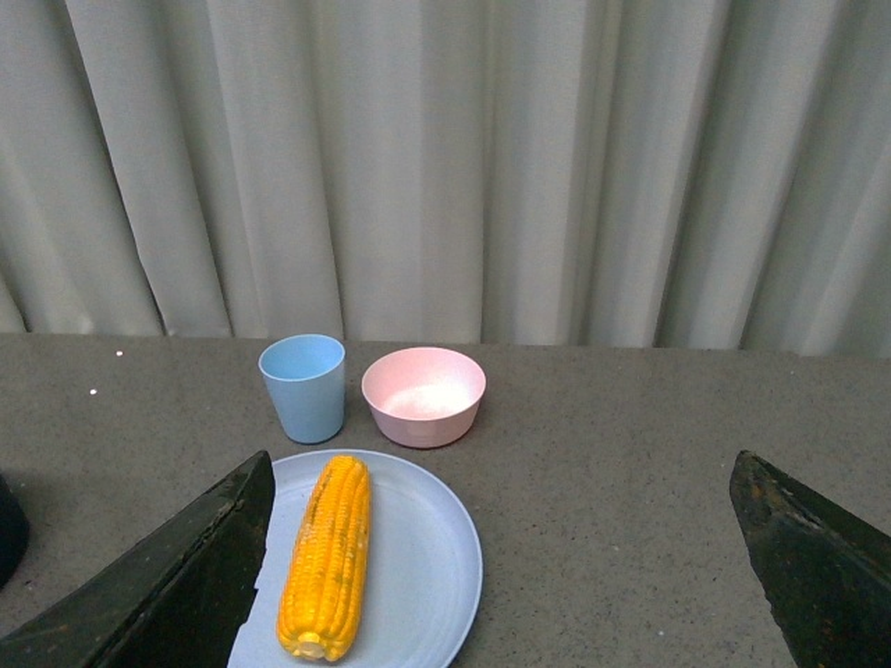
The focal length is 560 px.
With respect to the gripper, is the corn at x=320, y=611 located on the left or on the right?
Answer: The answer is left.
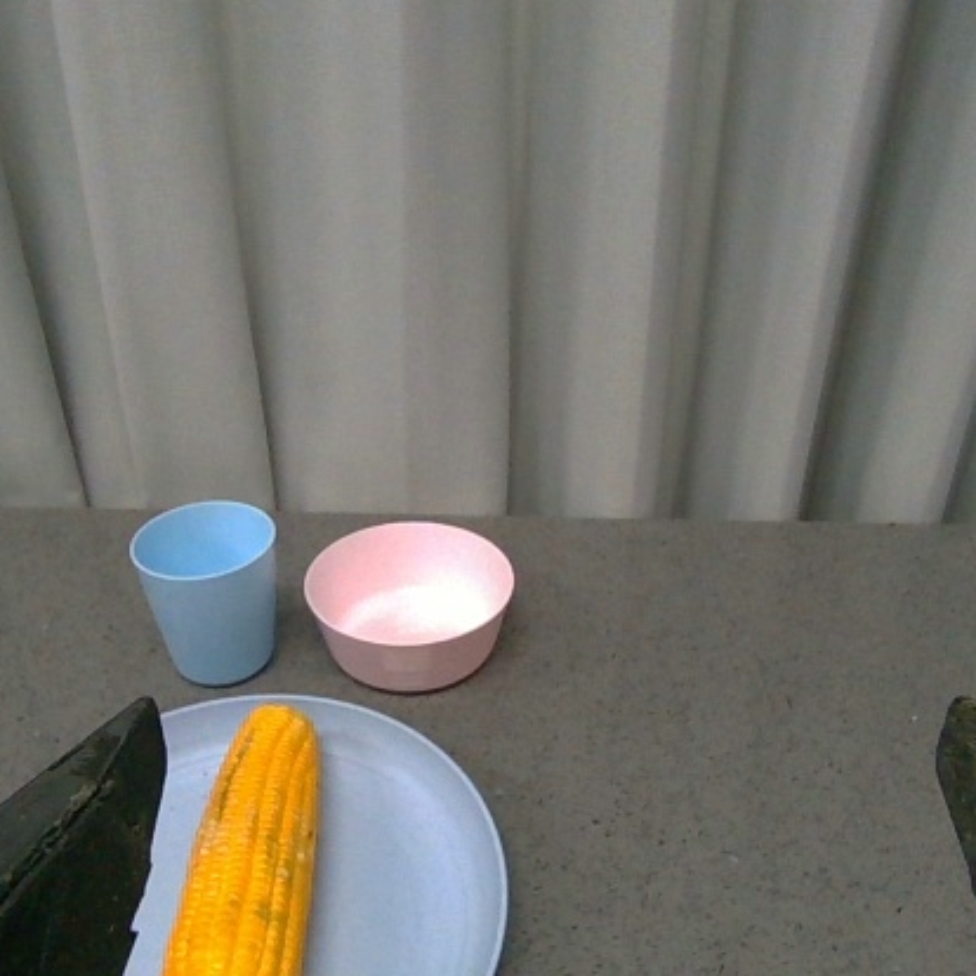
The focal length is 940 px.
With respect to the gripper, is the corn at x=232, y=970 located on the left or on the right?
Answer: The answer is left.
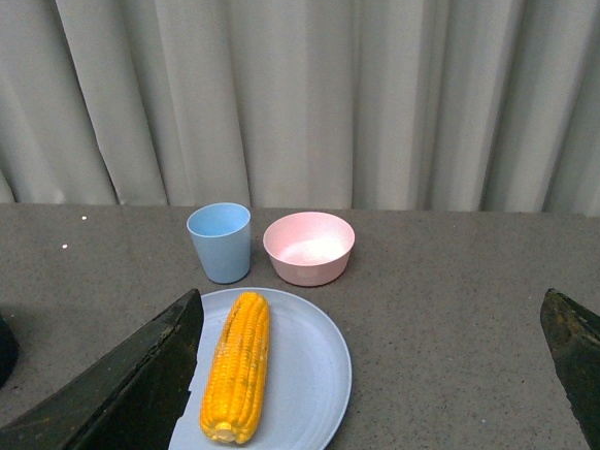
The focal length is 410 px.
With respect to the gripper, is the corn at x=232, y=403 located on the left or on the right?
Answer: The answer is left.
